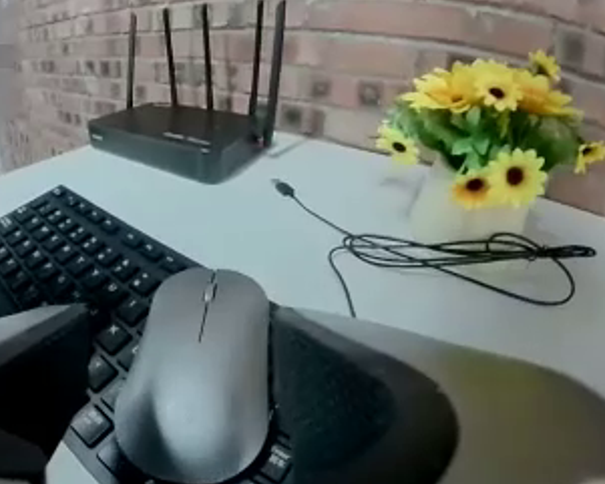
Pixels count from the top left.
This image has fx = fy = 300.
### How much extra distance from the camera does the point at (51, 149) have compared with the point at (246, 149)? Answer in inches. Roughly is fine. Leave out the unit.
20

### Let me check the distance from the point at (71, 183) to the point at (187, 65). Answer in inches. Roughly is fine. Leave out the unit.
15

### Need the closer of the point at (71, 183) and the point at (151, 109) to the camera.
point at (71, 183)

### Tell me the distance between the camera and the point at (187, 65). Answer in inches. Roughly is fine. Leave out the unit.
20

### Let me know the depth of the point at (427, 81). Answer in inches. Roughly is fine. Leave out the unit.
11

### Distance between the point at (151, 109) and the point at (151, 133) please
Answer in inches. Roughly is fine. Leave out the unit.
5

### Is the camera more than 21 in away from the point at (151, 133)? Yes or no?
no

